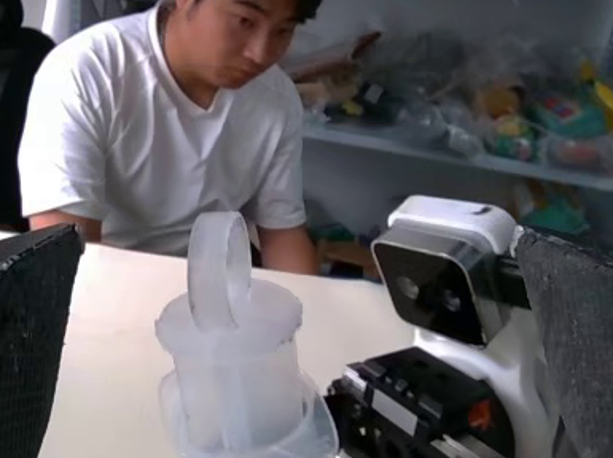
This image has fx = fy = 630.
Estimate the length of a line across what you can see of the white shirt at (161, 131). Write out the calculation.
Actual size ≈ 44.7 cm
Endpoints: (23, 135), (300, 127)
Size in the image = √((300 − 23)² + (135 − 127)²) = 277 px
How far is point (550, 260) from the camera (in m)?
0.092
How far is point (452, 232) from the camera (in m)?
0.214
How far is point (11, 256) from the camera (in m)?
0.080
